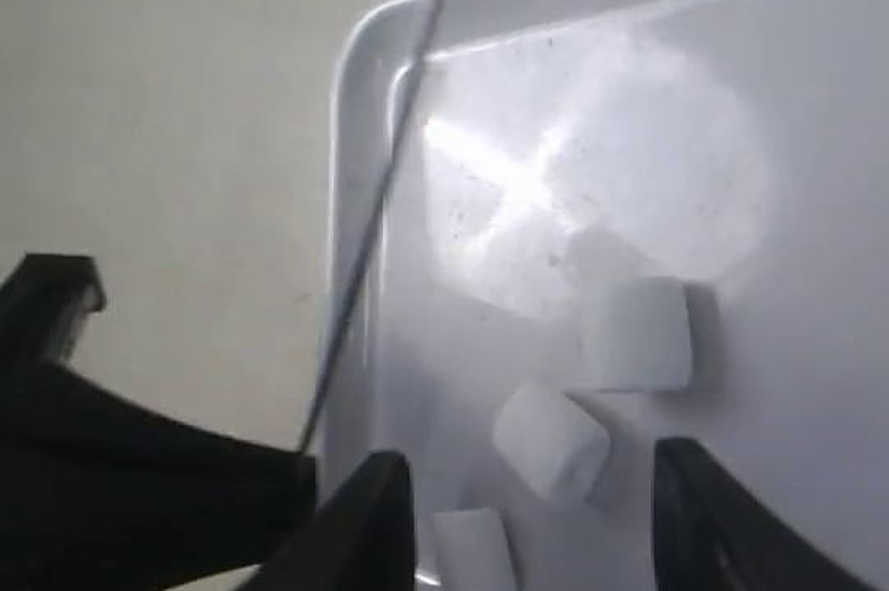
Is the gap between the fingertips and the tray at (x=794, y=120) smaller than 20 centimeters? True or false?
true
